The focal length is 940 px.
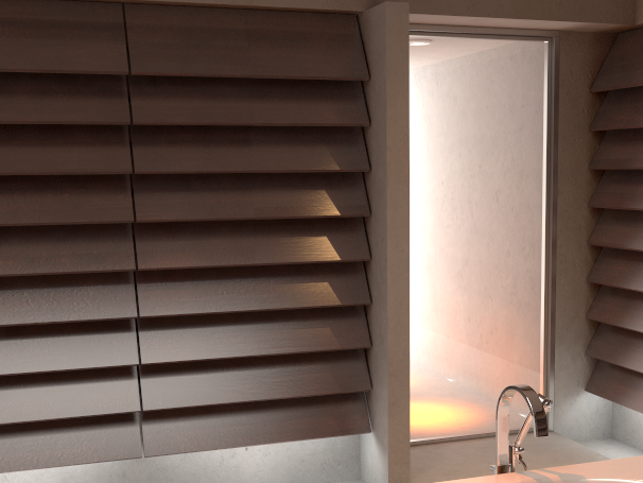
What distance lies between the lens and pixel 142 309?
148 inches

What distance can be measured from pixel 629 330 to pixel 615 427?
0.60m

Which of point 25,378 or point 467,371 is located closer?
point 25,378

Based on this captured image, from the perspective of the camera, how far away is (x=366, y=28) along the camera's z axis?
3.99m

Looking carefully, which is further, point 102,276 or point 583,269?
point 583,269

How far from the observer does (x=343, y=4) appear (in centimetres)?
398

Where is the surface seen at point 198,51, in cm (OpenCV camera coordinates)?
(-48, -75, 379)

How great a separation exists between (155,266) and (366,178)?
977 mm

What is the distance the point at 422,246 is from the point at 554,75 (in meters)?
1.07

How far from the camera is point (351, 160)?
13.0 feet

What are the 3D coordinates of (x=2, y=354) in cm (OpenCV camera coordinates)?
(-122, 43, 363)

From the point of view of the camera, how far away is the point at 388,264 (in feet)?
12.6

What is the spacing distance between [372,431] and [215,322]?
33.3 inches

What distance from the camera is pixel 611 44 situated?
15.3ft

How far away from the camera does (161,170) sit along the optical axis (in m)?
3.72

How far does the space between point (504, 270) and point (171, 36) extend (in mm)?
1960

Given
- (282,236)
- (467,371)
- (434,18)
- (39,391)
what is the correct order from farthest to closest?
(467,371) → (434,18) → (282,236) → (39,391)

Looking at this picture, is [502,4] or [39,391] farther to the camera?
[502,4]

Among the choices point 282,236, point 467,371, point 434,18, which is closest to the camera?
point 282,236

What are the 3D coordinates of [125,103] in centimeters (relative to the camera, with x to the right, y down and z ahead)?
(-76, -53, 370)

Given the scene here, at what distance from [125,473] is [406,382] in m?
1.24

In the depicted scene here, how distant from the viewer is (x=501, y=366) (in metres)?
4.65

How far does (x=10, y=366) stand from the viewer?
3.61 m
